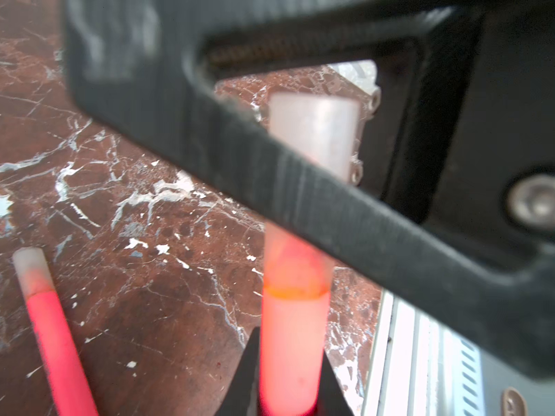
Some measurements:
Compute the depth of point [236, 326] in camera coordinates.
20 cm.
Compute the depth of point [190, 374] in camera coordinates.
18 cm.
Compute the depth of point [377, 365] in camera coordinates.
22 cm.
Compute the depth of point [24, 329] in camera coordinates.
16 cm.
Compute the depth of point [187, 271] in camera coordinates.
21 cm.
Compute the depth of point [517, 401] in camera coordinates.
24 cm.
